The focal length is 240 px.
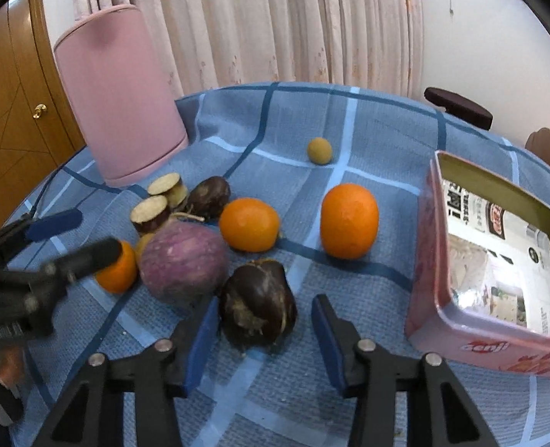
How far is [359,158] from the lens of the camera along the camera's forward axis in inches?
8.93

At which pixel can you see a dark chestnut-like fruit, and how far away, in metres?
(257, 305), 0.096 metres

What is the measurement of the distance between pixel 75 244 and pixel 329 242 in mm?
250

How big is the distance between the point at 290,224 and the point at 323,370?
104 mm

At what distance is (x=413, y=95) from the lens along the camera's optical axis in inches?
67.73

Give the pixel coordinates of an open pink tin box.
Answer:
(474, 324)

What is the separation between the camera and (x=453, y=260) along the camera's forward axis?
13.6cm

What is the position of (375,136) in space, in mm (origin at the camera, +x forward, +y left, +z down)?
(221, -106, -93)

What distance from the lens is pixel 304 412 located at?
84 mm

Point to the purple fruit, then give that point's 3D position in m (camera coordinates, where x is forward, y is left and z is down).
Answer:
(183, 261), at (0.104, 0.043, 0.018)

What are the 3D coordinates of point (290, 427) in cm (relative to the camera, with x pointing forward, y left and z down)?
(7.9, -0.9, 9.4)

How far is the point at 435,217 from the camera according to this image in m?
0.119

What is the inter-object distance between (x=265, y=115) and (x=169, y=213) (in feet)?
0.573

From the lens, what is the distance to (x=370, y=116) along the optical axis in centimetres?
22.2

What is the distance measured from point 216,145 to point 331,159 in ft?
0.428

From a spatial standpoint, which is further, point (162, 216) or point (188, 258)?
point (162, 216)

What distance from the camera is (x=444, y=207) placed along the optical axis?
110 millimetres

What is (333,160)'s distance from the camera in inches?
9.16

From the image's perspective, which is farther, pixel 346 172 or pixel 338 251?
pixel 346 172

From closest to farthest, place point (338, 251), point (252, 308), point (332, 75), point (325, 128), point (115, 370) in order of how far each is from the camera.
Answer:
point (115, 370), point (252, 308), point (338, 251), point (325, 128), point (332, 75)
